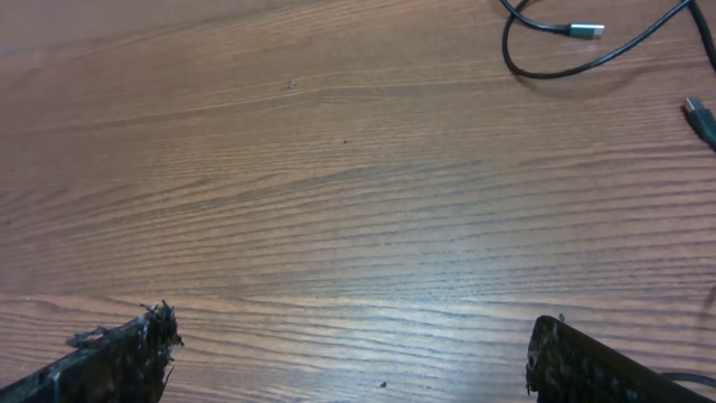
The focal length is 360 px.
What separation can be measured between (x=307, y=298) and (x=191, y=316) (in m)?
0.10

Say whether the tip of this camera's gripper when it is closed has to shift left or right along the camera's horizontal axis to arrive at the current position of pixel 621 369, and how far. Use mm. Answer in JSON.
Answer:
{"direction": "right", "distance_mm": 49}

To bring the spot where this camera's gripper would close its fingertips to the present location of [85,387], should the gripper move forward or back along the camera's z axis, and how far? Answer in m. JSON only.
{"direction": "back", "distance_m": 0.031}

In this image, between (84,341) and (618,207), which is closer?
(618,207)

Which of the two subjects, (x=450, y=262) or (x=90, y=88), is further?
(x=90, y=88)

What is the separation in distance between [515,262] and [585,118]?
15.0 cm

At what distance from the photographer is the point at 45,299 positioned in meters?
0.35

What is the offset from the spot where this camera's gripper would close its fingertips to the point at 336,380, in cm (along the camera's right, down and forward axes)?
(-1.4, 9.8, 17.1)

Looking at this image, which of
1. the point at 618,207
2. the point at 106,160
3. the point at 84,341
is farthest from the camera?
the point at 106,160

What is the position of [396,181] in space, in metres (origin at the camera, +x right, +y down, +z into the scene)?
(0.038, -0.016, 0.328)

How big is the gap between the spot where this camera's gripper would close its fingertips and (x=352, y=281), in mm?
203

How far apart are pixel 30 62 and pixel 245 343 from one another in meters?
0.57

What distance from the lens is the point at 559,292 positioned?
10.28 inches

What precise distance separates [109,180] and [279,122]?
20.3cm

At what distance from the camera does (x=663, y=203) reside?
273mm

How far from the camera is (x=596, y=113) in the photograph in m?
0.32

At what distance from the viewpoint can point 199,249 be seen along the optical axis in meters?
0.34

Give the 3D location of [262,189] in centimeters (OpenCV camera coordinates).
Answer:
(-9.0, -0.9, 35.4)

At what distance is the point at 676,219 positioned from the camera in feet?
0.87

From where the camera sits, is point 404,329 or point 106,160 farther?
point 106,160

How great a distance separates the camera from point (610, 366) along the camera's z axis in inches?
2.64

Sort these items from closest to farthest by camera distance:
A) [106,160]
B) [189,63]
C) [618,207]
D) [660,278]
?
[660,278]
[618,207]
[106,160]
[189,63]

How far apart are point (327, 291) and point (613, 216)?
0.23 m

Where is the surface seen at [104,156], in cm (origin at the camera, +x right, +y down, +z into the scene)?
(-29.2, -5.0, 42.0)

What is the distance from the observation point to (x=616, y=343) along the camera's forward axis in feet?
0.79

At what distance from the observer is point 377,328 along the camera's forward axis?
0.28 meters

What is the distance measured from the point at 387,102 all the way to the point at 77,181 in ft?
1.18
